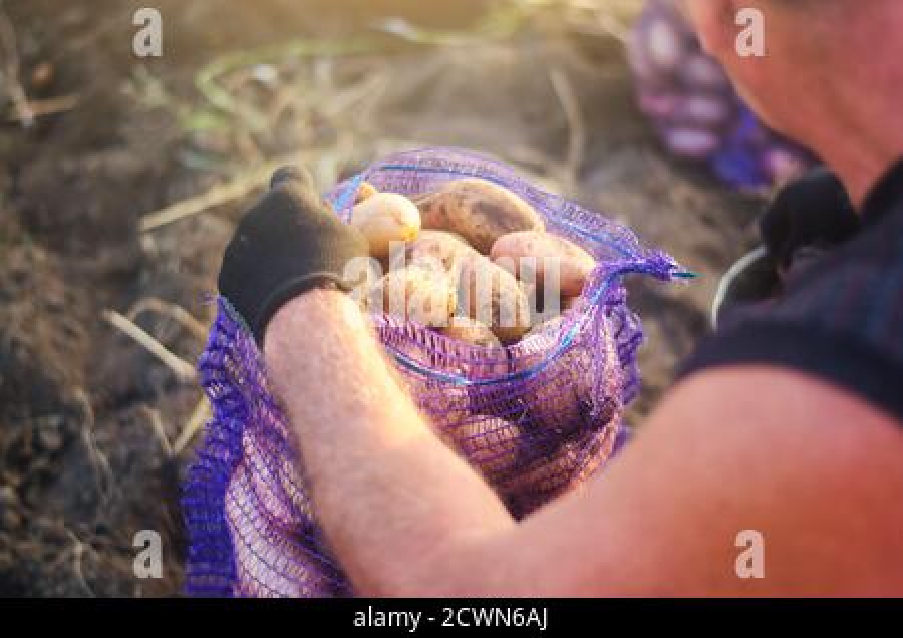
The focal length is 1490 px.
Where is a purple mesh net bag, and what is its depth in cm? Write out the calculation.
Location: (452, 382)
Edges: (191, 530), (673, 261)
Span in pixels = √((673 - 191)² + (530 - 261)²) = 552 px
Physical span ≈ 39.3 cm
Depth = focal length × physical span / span in pixels = 1490 × 39.3 / 552 = 106.1 cm
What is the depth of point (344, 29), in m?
2.067
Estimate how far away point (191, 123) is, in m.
1.811
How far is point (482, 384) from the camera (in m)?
1.063
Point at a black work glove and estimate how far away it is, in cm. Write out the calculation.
Location: (285, 249)
Edges: (237, 309), (324, 201)
Span in pixels = √((324 - 237)² + (309 - 201)²) = 139 px
Physical span ≈ 9.3 cm
Depth = focal length × physical span / span in pixels = 1490 × 9.3 / 139 = 99.7 cm
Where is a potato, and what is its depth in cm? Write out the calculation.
Location: (478, 211)
Edges: (416, 201), (544, 223)
Span in pixels = √((544 - 416)² + (223 - 201)²) = 130 px
Physical span ≈ 10.5 cm
Depth = focal length × physical span / span in pixels = 1490 × 10.5 / 130 = 120.3 cm
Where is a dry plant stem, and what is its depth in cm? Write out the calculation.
Location: (215, 195)
Edges: (141, 229), (299, 157)
Span in pixels = √((299 - 141)² + (229 - 157)²) = 174 px
Physical span ≈ 20.1 cm
Depth = focal length × physical span / span in pixels = 1490 × 20.1 / 174 = 172.1 cm
